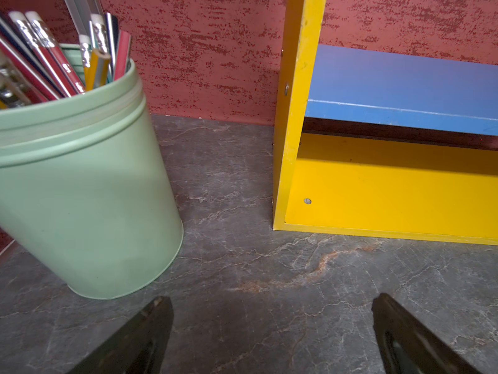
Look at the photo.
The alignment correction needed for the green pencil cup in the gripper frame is 0.105 m to the left and 0.039 m up.
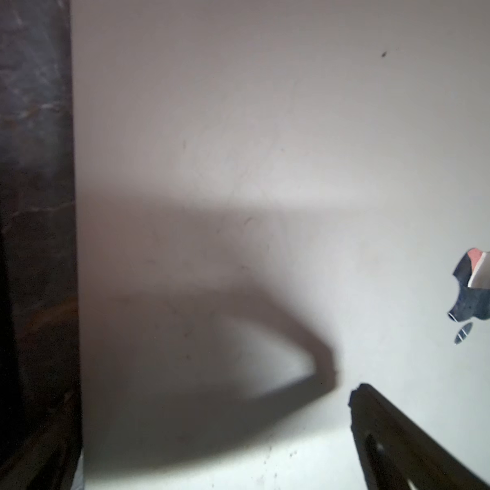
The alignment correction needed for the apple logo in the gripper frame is 0.109 m to the right and 0.026 m up.
